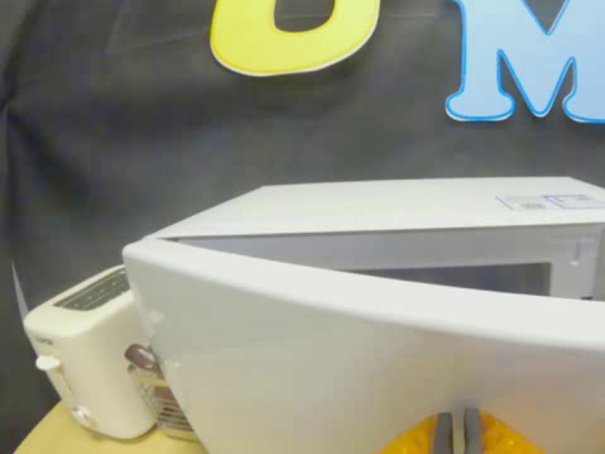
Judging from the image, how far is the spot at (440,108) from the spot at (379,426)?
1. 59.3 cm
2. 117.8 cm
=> 1.
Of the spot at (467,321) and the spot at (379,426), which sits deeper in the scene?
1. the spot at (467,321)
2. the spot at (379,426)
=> 2.
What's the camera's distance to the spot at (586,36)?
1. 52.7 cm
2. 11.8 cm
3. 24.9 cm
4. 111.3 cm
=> 1.
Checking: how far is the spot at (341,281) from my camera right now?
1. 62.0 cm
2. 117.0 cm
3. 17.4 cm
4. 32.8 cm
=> 3.
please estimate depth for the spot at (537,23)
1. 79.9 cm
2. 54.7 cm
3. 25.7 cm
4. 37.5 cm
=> 2.
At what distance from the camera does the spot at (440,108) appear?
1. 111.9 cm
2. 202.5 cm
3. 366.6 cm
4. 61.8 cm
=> 4.
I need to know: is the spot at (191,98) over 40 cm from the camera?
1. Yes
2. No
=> 1.
